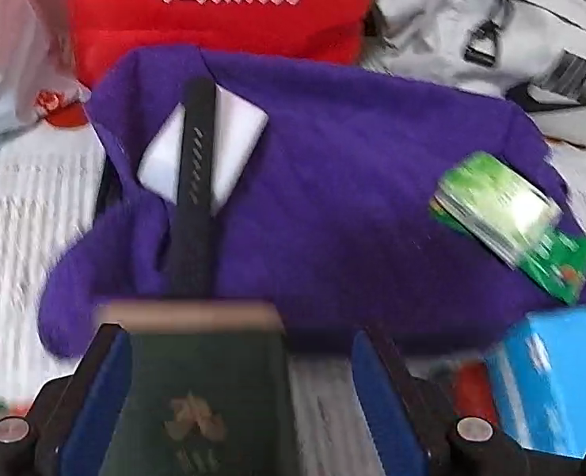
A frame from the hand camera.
Question: Can you estimate how far pixel (x=266, y=188) is from pixel (x=38, y=438)?
Options: 25 cm | 9 cm | 15 cm | 41 cm
Answer: 25 cm

Question: From the camera, how far is pixel (x=195, y=173)?
Options: 26 cm | 37 cm | 18 cm | 13 cm
Answer: 26 cm

Question: Checking: how far is pixel (x=38, y=438) from my camera right now?
Options: 7 cm | 4 cm
Answer: 7 cm

Question: Does pixel (x=507, y=397) appear closer to the camera than pixel (x=266, y=188) in this picture?
Options: No | Yes
Answer: Yes

Question: dist pixel (x=195, y=173) to pixel (x=540, y=181)?
Options: 49 cm | 14 cm | 26 cm | 90 cm
Answer: 26 cm

Question: Give the depth of pixel (x=153, y=130) relative to the camera.
Options: 20 cm | 32 cm | 49 cm
Answer: 32 cm

